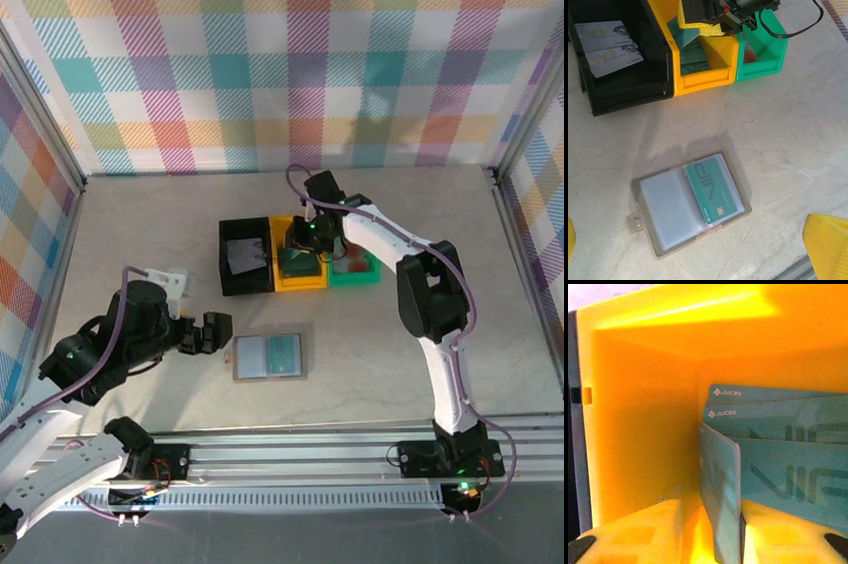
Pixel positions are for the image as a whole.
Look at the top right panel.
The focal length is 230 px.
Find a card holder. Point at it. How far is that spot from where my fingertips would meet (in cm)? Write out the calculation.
Where the fingertips would meet: at (688, 227), depth ≈ 9.3 cm
Card holder: at (661, 219), depth ≈ 30.5 cm
Forward = object depth − fingertip depth = 30.5 − 9.3 = 21.2 cm
Right of the fingertips ≈ -3.5 cm
Down from the fingertips ≈ 6.9 cm
Distance = √(forward² + right² + down²) = √(21.2² + (-3.5)² + 6.9²) = 22.6 cm
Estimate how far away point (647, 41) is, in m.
0.348
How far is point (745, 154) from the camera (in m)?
0.389
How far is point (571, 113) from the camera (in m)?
0.318
